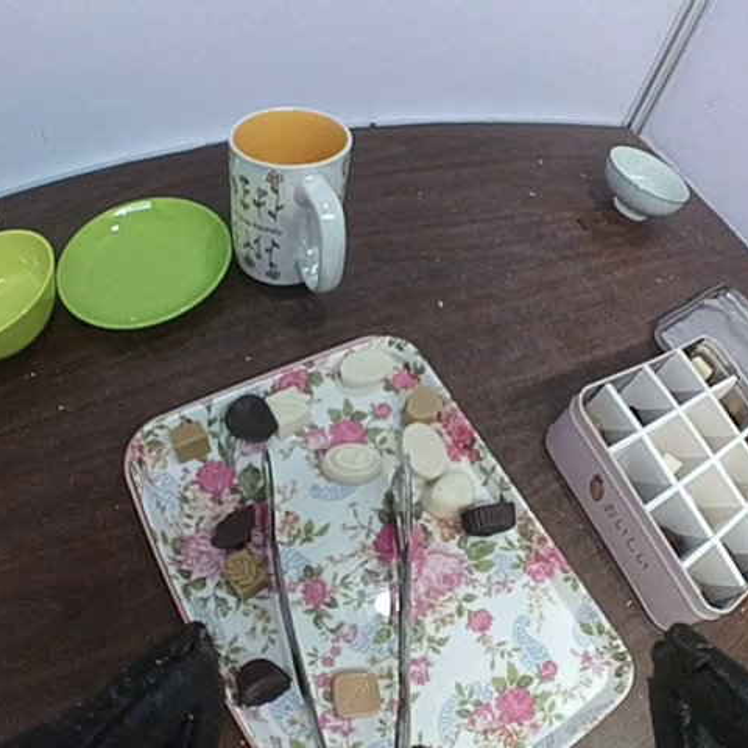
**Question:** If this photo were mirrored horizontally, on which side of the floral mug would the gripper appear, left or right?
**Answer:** Left.

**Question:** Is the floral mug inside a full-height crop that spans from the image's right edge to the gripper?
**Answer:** No.

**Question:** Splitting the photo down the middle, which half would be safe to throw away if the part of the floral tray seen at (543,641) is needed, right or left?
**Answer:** Left.

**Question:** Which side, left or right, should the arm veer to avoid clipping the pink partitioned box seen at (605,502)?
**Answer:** Left.

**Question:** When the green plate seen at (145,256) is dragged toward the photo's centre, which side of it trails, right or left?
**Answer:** Left.

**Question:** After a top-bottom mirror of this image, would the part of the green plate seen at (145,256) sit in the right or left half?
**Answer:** Left.

